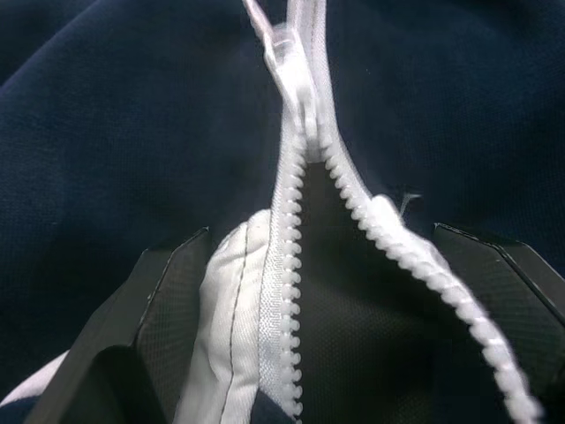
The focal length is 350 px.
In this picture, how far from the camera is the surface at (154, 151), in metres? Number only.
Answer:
0.098
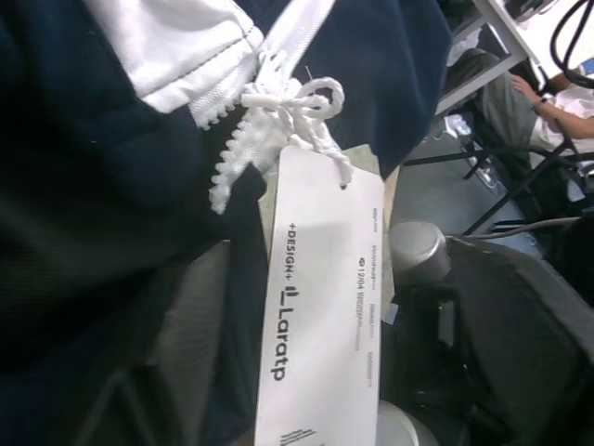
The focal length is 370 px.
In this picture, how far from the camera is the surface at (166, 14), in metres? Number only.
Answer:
0.082
